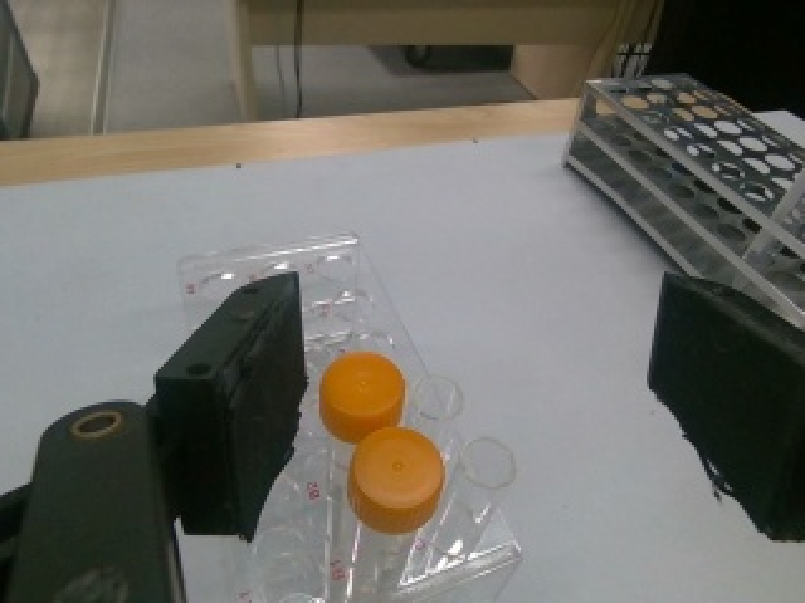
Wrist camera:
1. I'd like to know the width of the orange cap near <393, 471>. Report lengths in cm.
2.0cm
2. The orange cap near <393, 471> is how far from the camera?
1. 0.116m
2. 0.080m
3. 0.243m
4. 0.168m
1
